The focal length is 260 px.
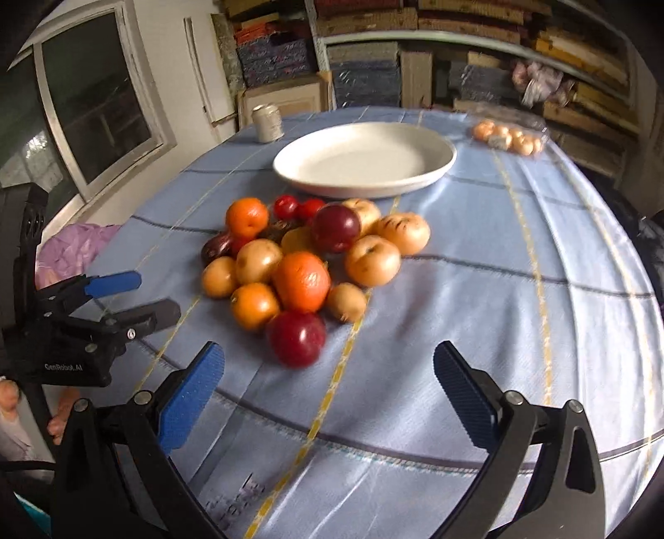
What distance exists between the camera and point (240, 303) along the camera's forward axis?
0.573ft

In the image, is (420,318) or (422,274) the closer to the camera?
(420,318)

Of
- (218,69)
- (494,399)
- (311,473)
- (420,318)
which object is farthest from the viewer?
(218,69)

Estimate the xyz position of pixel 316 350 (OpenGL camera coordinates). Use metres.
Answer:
(-0.007, -0.049, -0.155)

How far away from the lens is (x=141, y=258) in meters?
0.300

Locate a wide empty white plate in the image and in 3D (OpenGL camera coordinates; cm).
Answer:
(365,159), at (5.8, 17.4, -36.2)

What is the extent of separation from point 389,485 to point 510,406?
0.096 meters

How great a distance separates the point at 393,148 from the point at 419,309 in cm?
31.0

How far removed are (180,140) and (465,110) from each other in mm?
1593

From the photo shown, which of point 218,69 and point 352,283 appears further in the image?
point 218,69

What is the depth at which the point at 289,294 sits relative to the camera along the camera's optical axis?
0.176 metres

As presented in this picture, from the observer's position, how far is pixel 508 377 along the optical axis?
0.133 metres

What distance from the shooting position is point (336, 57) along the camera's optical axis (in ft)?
3.464

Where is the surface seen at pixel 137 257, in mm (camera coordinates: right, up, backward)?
(-285, 23, -303)

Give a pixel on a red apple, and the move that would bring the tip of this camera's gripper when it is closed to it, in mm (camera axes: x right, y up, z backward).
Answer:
[297,338], offset (-20, -4, -22)

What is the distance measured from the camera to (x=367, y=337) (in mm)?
178

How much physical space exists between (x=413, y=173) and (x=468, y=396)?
31.0 centimetres

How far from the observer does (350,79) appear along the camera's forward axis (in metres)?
1.136

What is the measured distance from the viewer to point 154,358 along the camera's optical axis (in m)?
0.186
